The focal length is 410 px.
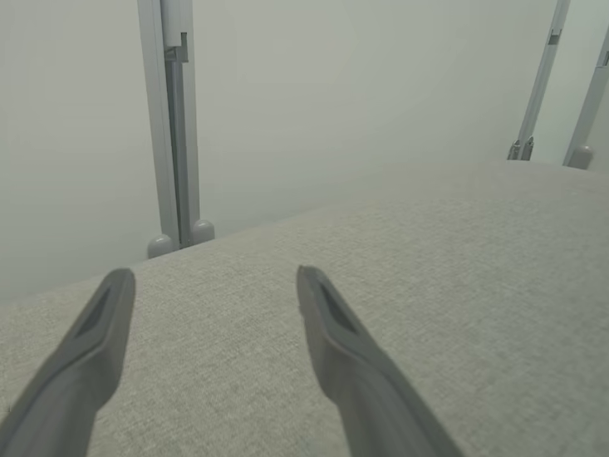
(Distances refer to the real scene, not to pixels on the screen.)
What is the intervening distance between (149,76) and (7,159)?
7.72 inches

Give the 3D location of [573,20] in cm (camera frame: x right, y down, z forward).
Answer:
(60.0, -46.9, 103.7)

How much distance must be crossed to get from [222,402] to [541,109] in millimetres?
1209

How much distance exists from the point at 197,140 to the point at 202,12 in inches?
6.31

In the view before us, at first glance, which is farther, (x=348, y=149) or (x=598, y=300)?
(x=348, y=149)

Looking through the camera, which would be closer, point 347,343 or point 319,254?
point 347,343

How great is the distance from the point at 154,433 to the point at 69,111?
16.08 inches

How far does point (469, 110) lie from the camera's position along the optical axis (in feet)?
3.422

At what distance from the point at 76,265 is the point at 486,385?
475 mm

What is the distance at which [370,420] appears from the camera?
0.231ft

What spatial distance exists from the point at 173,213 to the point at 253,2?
310 millimetres

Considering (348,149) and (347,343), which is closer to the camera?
(347,343)

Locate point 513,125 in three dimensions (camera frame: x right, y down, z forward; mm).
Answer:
(552, -277, 1217)

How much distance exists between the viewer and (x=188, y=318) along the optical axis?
211mm

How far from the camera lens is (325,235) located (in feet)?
1.057

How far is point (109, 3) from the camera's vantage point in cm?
42.4

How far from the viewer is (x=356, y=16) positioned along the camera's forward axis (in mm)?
699

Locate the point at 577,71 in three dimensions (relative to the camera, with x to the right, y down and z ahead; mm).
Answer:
(617, -360, 1056)

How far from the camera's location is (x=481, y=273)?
0.274 metres

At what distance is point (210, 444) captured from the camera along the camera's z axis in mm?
142

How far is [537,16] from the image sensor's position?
1.091 m

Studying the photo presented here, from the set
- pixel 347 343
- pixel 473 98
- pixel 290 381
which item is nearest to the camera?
pixel 347 343

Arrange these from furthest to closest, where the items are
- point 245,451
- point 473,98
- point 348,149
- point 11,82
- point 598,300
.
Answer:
1. point 473,98
2. point 348,149
3. point 11,82
4. point 598,300
5. point 245,451
